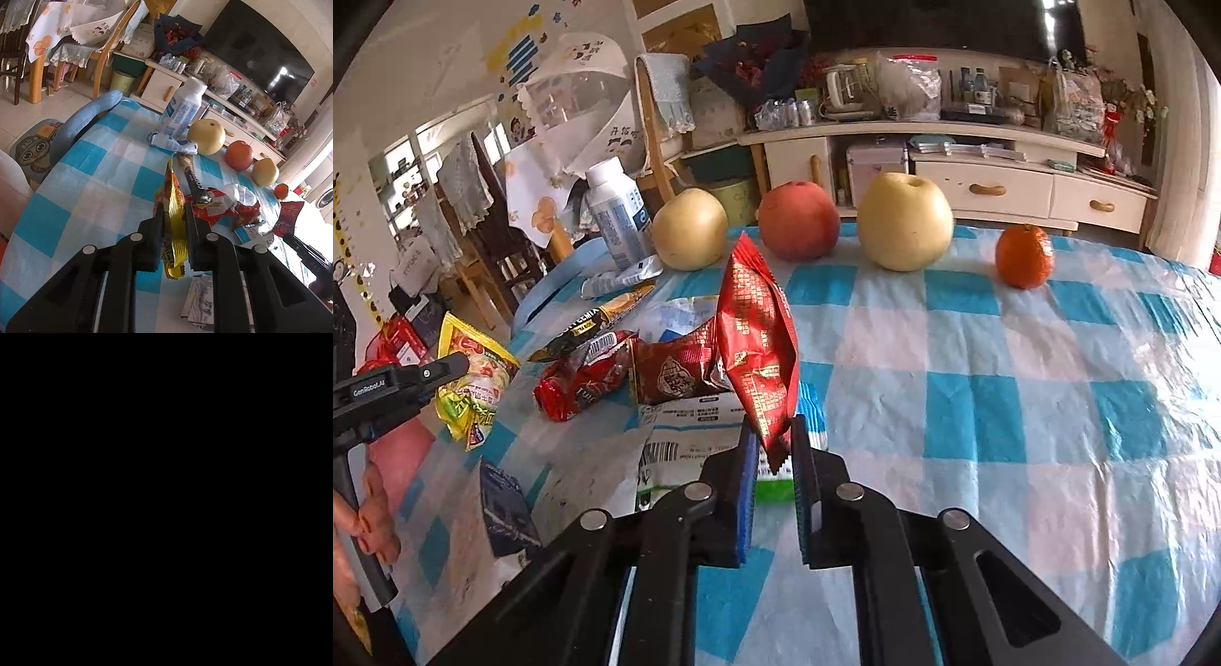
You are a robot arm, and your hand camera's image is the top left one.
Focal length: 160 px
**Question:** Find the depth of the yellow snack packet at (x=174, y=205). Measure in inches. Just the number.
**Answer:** 4.3

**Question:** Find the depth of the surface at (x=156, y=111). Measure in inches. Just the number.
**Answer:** 51.0

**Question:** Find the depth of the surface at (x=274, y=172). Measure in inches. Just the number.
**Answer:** 13.7

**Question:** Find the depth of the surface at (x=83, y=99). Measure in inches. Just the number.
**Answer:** 42.9

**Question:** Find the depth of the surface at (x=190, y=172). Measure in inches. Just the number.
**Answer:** 9.5

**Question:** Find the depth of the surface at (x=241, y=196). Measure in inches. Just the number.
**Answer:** 10.3

